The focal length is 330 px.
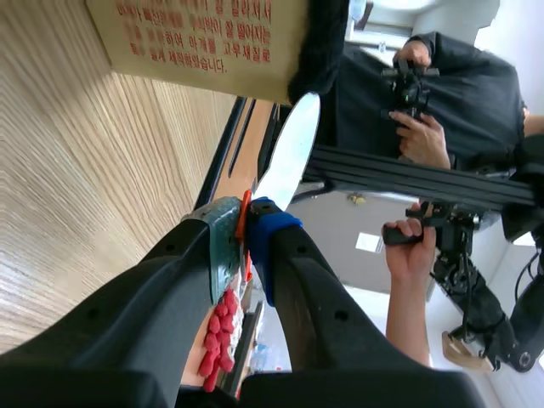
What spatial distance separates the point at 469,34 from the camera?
228.4 cm

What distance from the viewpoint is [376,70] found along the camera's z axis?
90.5 cm

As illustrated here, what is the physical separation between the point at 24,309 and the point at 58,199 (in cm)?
5.0

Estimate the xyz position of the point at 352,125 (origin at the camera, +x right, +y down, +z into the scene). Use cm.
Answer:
(19.6, -20.0, 86.7)

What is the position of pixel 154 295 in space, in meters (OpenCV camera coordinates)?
(-0.024, 0.019, 0.066)

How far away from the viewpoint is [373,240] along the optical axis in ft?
9.257

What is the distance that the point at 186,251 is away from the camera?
0.078 meters

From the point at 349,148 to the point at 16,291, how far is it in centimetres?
80.2

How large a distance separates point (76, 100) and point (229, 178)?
0.321 metres

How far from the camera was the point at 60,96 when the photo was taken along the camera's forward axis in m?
0.140

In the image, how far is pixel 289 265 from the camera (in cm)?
7.7

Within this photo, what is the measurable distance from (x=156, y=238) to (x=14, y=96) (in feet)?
0.537

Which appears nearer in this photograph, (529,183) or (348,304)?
(348,304)

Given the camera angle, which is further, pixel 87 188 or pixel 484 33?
pixel 484 33

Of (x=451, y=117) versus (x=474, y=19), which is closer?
(x=451, y=117)

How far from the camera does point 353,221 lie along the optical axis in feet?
9.272

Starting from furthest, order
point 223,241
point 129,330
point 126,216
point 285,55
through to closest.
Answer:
point 126,216 → point 285,55 → point 223,241 → point 129,330

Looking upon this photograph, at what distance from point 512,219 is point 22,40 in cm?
92.1

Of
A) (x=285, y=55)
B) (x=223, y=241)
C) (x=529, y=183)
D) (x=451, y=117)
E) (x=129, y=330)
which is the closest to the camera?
(x=129, y=330)

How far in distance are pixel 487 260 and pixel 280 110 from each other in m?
2.110

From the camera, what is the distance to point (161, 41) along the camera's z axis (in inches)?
5.82

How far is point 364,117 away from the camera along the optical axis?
2.848 ft

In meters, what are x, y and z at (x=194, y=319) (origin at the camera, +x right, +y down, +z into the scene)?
(-0.022, 0.031, 0.087)
